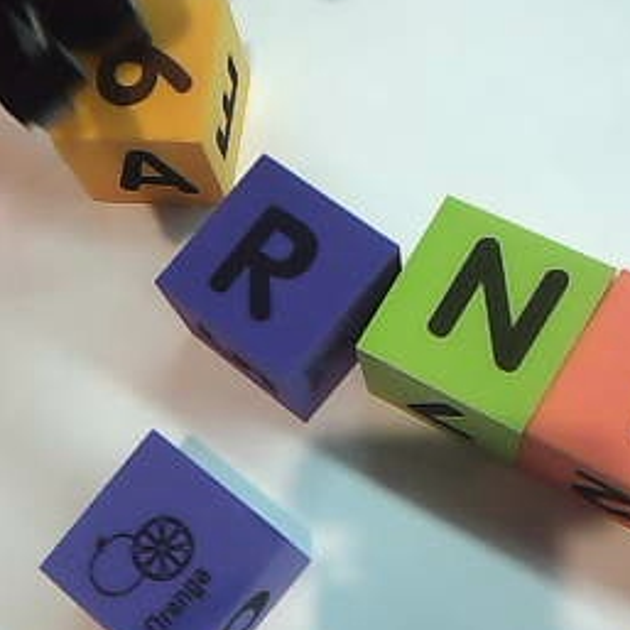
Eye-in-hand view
Is the width of the green block at (486,310) shorter than 12 centimeters? Yep
in the frame, does the green block at (486,310) sit left or right of the purple cube at (280,280)? Right
